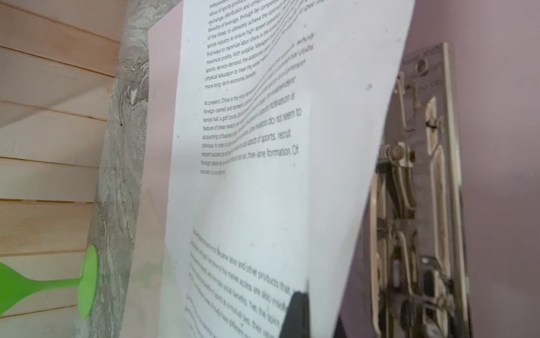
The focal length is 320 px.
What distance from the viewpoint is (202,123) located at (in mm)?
225

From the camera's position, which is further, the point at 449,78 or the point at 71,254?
the point at 71,254

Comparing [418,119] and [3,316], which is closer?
[418,119]

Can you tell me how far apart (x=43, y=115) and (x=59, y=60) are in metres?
0.078

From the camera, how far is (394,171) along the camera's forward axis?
4.17 inches

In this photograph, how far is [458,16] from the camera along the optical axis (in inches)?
3.62

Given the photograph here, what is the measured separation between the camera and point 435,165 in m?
0.095

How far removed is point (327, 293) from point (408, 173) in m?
0.043

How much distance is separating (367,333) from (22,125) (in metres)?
0.525

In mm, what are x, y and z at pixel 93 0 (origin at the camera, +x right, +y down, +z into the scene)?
(-275, -251, 508)

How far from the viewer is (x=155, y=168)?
28.9 cm

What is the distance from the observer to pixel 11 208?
0.471 metres

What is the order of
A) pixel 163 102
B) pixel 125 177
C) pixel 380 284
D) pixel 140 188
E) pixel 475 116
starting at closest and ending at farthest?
pixel 475 116, pixel 380 284, pixel 163 102, pixel 140 188, pixel 125 177

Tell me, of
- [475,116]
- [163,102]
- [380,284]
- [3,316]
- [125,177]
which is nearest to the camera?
[475,116]

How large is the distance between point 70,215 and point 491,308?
1.802 feet

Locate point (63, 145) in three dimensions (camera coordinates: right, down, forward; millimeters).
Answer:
(-297, -37, 500)

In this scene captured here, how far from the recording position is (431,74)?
0.320 feet

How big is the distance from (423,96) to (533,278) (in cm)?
5.5

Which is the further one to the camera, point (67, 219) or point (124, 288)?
point (67, 219)

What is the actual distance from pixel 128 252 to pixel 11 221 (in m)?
0.255

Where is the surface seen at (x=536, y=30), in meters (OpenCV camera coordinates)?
(0.073, -0.035, 0.077)

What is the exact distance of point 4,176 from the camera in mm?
464

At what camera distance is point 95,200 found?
0.444m
